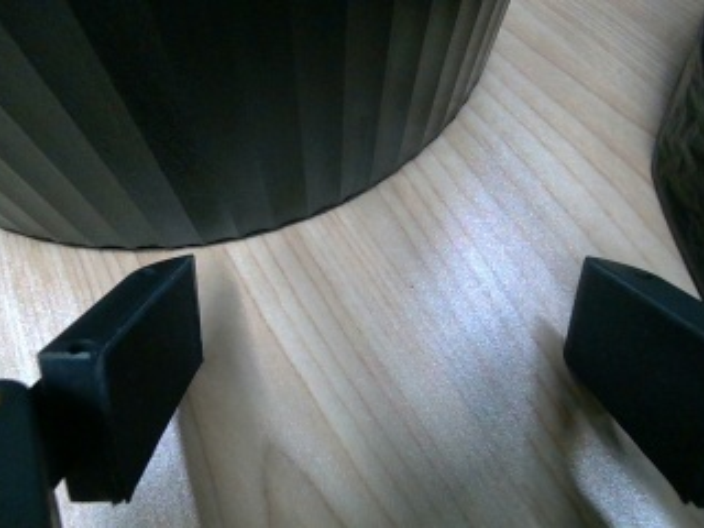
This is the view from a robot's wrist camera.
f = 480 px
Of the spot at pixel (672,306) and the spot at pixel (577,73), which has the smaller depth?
The spot at pixel (672,306) is closest.

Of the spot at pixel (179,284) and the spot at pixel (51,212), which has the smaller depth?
The spot at pixel (179,284) is closest.

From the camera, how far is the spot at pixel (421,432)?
Estimated at 9.6 cm.

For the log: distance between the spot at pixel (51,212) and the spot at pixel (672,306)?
Approximately 11.6 cm.

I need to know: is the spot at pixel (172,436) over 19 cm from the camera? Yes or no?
no

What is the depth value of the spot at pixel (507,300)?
It's 10.9 cm away.

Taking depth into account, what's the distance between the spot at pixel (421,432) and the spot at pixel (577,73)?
Somewhere around 11.6 cm.

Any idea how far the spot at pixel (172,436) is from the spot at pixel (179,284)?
Best guess: 3.7 cm.

